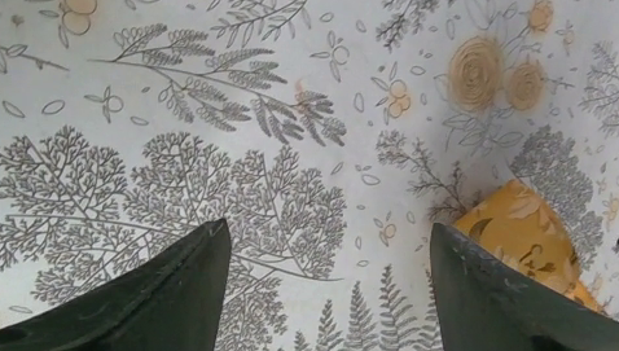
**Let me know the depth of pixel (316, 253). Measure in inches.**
10.4 in

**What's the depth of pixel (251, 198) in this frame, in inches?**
9.5 in

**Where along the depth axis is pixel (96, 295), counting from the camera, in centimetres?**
9.5 cm

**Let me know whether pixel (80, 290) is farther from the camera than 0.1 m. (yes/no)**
Yes

